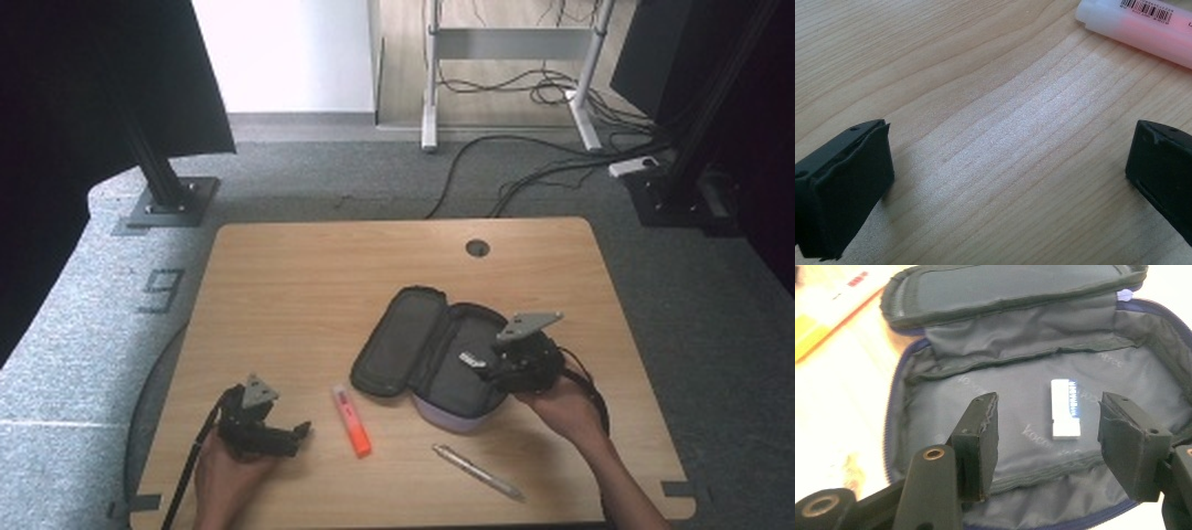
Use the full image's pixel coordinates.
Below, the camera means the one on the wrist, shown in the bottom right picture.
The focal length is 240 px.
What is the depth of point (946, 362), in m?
0.188
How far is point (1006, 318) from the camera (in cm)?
18.7
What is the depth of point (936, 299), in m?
0.191
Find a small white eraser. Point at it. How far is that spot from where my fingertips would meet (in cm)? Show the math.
Where the fingertips would meet: pixel (1047, 415), depth ≈ 11.2 cm
Small white eraser: pixel (1068, 409), depth ≈ 16.3 cm
Forward = object depth - fingertip depth = 16.3 - 11.2 = 5.1 cm
Right of the fingertips ≈ 1.8 cm
Down from the fingertips ≈ -0.1 cm
Straight-line distance = √(forward² + right² + down²) = √(5.1² + 1.8² + (-0.1)²) = 5.4 cm
